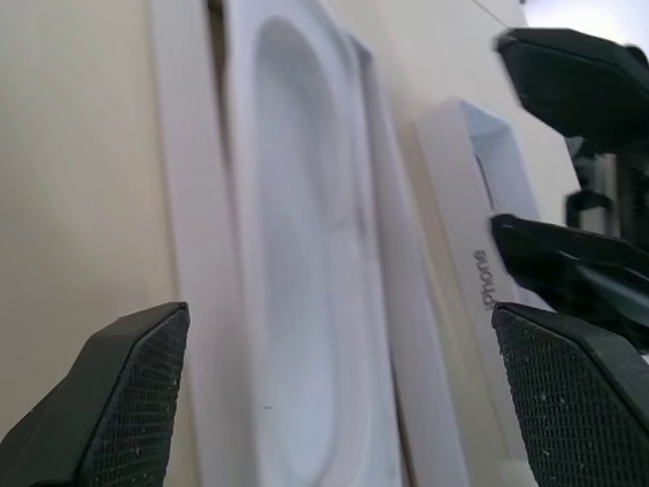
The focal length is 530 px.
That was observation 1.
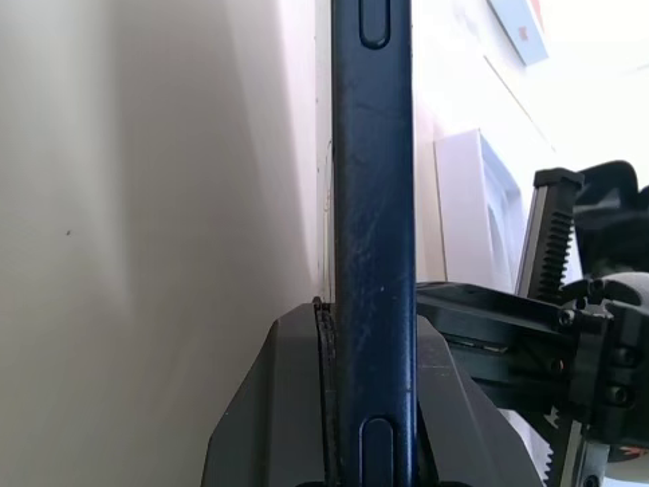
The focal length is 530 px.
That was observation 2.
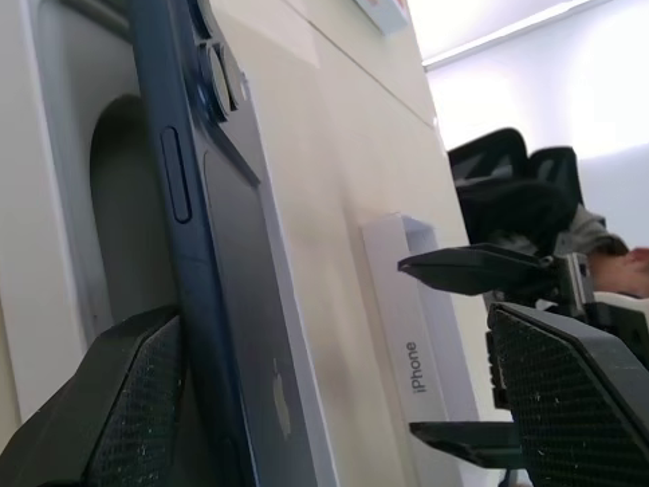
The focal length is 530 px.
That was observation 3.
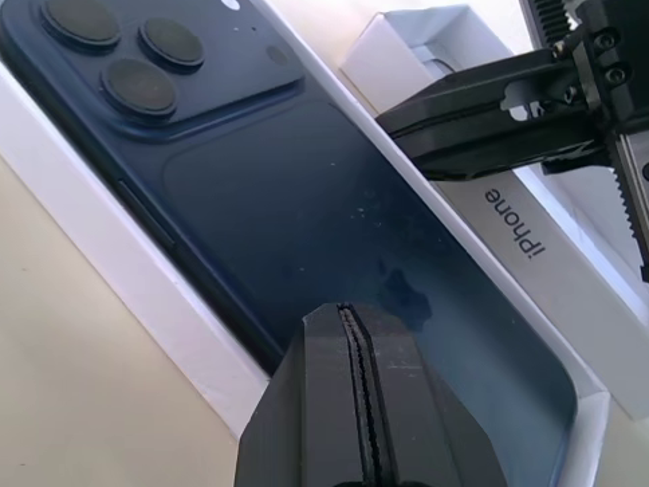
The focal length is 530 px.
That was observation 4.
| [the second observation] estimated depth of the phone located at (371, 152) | 6.3 cm |
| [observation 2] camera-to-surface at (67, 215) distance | 9.6 cm |
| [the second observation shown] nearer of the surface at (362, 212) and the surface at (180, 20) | the surface at (362, 212) |
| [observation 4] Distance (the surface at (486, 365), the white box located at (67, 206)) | 10.8 cm |
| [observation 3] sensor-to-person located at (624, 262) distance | 107.2 cm |
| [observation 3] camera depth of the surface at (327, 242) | 28.7 cm |
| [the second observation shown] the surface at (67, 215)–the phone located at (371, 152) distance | 6.3 cm |
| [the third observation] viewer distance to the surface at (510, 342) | 9.7 cm |
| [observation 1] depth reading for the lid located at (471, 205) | 29.1 cm |
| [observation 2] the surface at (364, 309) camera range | 6.0 cm |
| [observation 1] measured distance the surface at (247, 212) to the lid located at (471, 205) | 19.9 cm |
